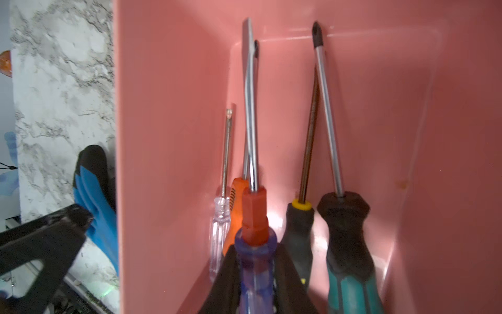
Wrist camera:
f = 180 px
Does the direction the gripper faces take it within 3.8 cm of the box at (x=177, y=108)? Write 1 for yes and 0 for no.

0

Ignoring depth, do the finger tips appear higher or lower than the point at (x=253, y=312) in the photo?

higher

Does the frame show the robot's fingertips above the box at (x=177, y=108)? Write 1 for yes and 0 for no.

0

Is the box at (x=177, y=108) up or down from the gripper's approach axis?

up

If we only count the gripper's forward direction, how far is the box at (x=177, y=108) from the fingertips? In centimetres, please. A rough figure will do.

4

